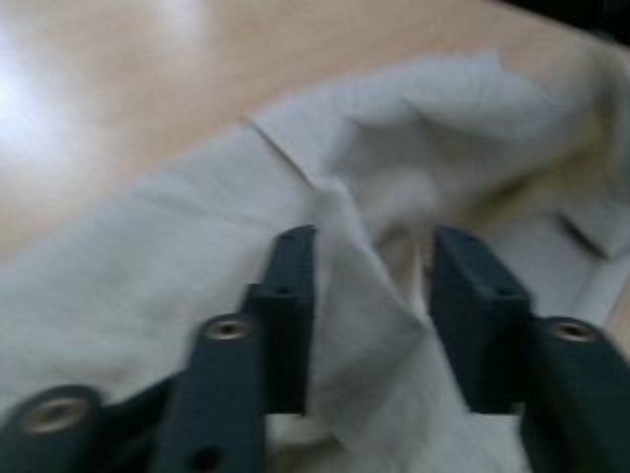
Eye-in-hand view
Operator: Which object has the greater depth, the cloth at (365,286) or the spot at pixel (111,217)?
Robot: the spot at pixel (111,217)
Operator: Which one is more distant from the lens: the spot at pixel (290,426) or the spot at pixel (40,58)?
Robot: the spot at pixel (40,58)
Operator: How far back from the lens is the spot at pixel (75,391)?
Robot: approx. 6.3 cm
